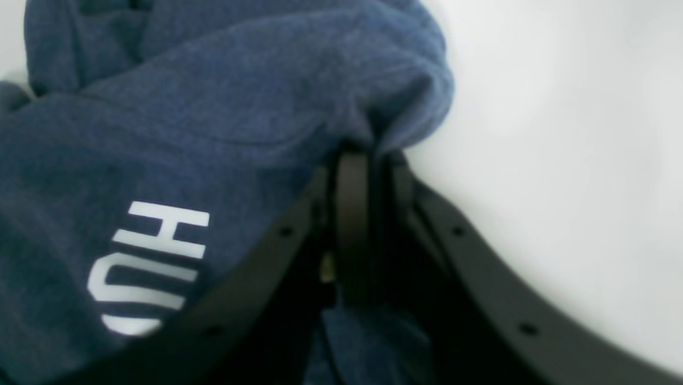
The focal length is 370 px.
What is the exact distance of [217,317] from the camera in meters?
0.063

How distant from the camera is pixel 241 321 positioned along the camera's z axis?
0.062 m

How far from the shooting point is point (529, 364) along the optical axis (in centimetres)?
4.9

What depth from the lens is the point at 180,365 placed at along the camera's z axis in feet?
0.172

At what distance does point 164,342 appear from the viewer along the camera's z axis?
0.189 feet

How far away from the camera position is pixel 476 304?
62mm

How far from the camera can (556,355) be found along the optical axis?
50 millimetres

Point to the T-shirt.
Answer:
[176,87]

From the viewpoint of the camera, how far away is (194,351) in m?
0.055

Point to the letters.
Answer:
(149, 263)
